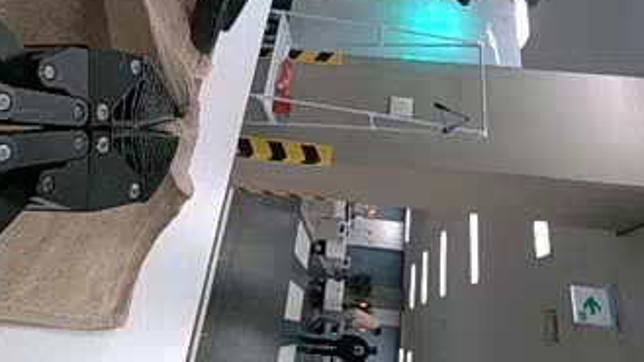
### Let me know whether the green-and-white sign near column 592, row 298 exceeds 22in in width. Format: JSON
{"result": false}

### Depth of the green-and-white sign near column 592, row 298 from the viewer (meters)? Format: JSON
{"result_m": 2.728}

